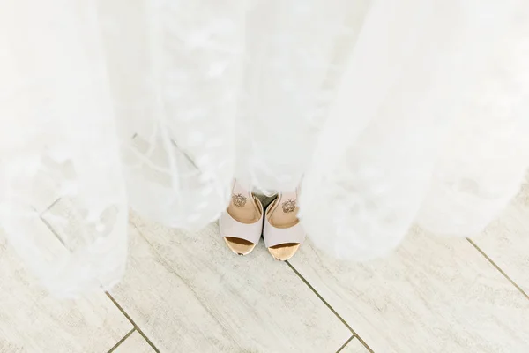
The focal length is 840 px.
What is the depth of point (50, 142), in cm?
105.5
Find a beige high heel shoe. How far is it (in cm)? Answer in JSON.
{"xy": [242, 221], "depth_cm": 161.5}
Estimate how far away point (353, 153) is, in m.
1.08
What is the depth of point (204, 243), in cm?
163.2
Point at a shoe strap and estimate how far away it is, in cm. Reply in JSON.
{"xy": [240, 229], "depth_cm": 160.3}
